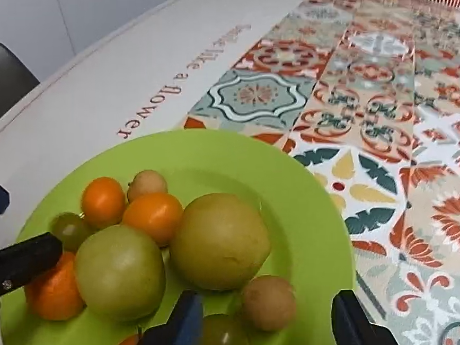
Quick check: the brown round fruit at (269, 305) wider than 5 cm?
nope
Guess how far the brown round fruit at (269, 305) is from the lens.
14.4 cm
